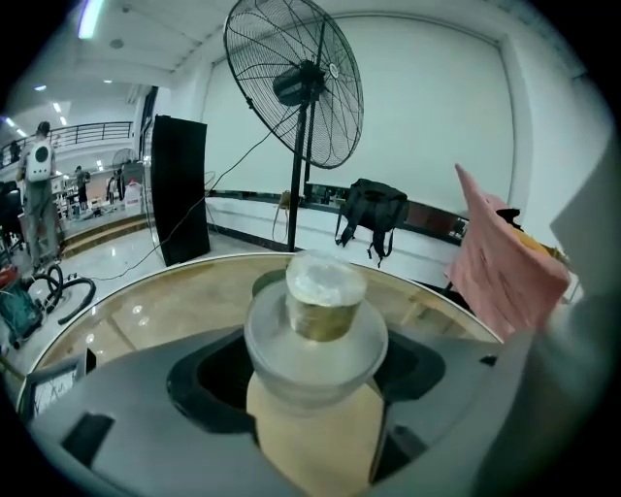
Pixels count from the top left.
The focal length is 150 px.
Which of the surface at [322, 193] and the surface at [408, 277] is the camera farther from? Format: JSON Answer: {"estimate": "surface at [322, 193]"}
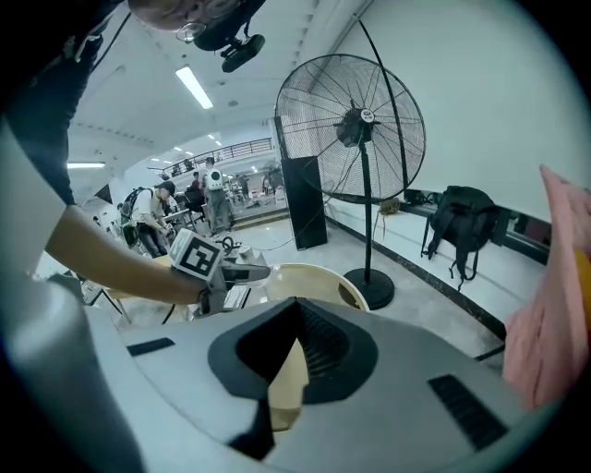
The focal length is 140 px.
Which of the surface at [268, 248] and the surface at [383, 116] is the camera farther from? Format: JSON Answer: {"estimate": "surface at [268, 248]"}
